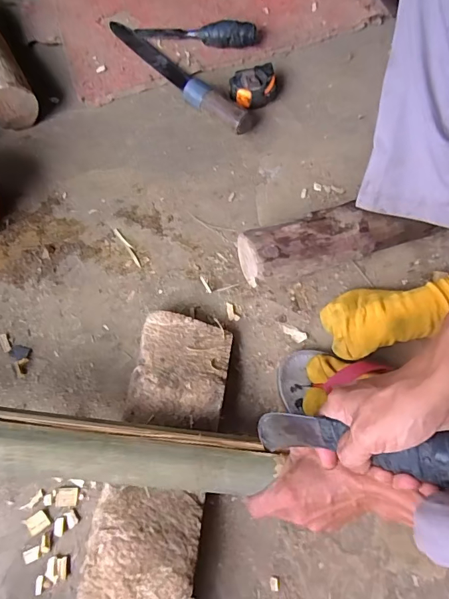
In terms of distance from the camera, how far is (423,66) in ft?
1.302

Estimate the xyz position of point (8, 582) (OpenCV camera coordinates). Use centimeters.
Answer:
(-21.3, 27.8, 41.0)

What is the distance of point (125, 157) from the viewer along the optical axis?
590mm

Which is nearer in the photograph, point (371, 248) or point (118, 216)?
point (371, 248)

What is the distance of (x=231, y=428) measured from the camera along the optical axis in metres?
0.474

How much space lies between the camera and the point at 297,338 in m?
0.508

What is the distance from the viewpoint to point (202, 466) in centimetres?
38.6

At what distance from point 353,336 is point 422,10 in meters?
0.316

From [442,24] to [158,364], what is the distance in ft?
1.371

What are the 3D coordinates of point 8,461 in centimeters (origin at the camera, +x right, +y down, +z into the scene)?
(-18.8, 14.0, 35.7)

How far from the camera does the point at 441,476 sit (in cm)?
29.1

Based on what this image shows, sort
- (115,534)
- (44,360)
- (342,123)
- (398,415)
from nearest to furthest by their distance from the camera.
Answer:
(398,415)
(115,534)
(44,360)
(342,123)

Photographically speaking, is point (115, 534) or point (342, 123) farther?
point (342, 123)

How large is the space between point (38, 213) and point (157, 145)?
197 millimetres

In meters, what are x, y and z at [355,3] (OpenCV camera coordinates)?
(0.212, -0.482, 0.668)

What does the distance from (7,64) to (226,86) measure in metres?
0.317

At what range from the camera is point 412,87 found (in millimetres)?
413

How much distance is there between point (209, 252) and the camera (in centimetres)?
54.2

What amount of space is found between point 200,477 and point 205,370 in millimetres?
113

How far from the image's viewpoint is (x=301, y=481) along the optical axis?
0.379 meters

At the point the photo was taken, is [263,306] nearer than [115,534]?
No

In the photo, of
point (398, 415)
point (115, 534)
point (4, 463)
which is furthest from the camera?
point (115, 534)

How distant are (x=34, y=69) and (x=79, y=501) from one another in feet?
2.004
